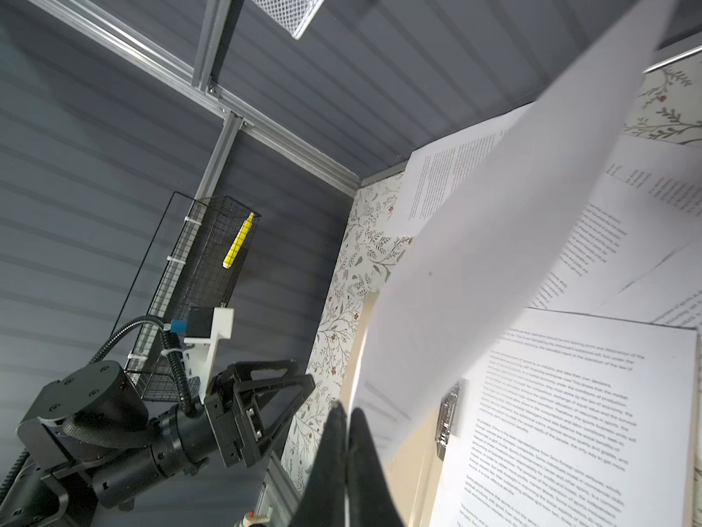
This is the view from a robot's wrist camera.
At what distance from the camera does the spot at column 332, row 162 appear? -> roughly 33.6 inches
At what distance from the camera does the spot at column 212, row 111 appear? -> roughly 27.4 inches
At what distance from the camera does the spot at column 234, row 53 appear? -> roughly 22.5 inches
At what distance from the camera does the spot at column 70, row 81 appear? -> roughly 22.1 inches
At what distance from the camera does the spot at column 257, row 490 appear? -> roughly 30.1 inches
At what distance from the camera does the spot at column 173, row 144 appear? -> roughly 25.7 inches
